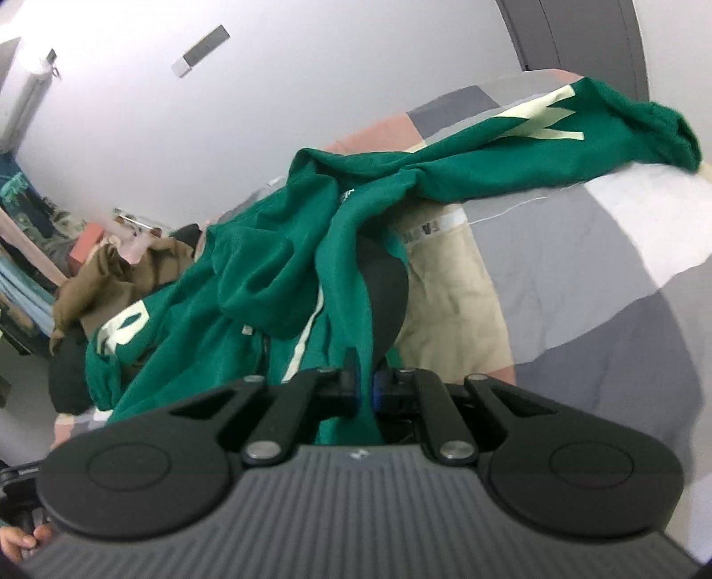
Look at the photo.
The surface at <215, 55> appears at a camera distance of 1.253 meters.
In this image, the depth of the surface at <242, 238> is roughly 0.439 meters.
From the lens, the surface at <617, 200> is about 0.283 meters away.
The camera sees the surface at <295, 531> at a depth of 0.037 meters.
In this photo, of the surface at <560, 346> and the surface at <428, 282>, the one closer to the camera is the surface at <560, 346>.
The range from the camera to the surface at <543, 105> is 0.339 meters.
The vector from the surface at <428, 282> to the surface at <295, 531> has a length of 0.325 meters.
